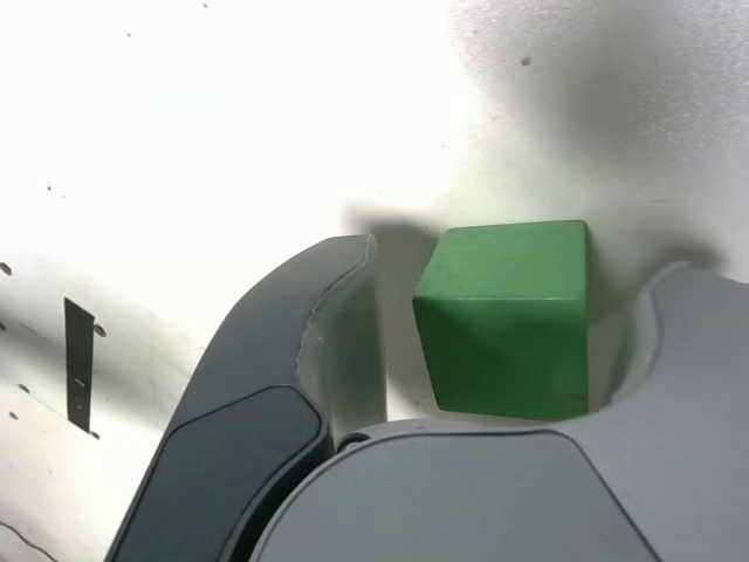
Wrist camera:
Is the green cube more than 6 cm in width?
no
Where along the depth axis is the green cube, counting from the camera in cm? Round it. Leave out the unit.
11
